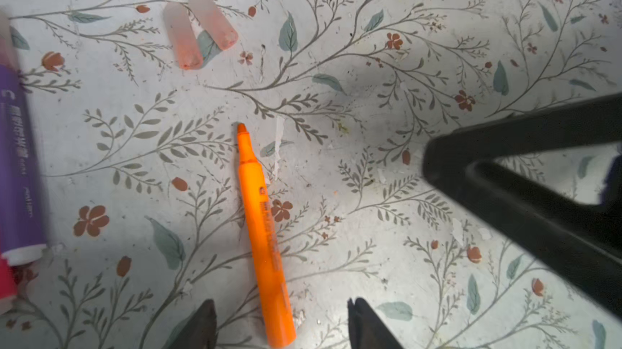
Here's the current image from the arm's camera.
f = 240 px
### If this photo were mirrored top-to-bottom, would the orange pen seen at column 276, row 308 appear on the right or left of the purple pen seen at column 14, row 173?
right

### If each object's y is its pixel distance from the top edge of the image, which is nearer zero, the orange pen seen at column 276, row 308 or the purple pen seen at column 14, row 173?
the purple pen

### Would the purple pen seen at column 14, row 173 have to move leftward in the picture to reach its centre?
no

